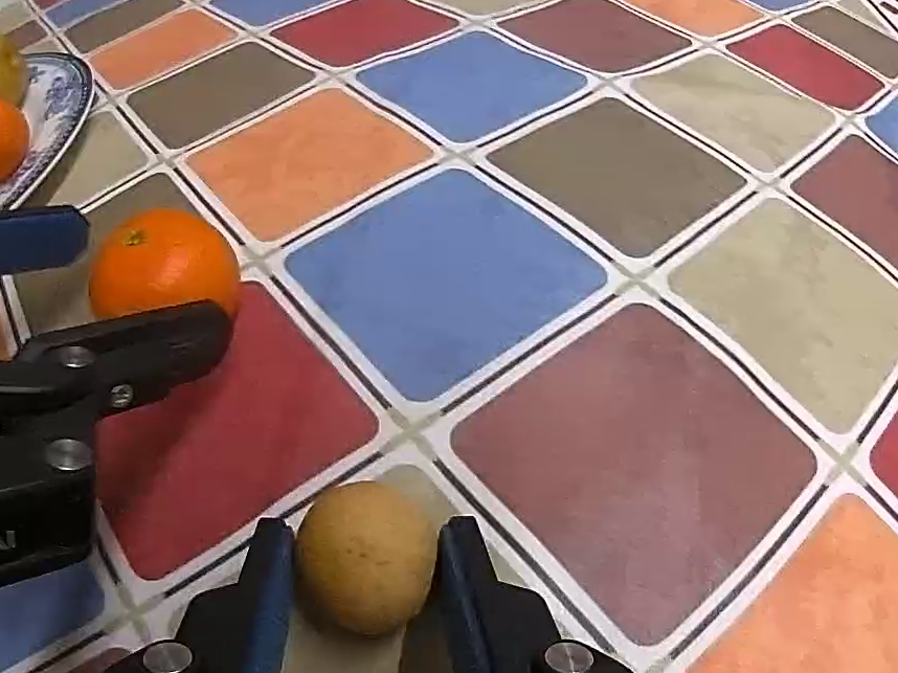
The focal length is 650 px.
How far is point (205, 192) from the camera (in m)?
0.21
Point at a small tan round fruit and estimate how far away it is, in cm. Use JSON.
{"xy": [363, 570], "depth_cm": 10.9}
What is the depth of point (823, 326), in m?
0.15
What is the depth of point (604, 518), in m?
0.13
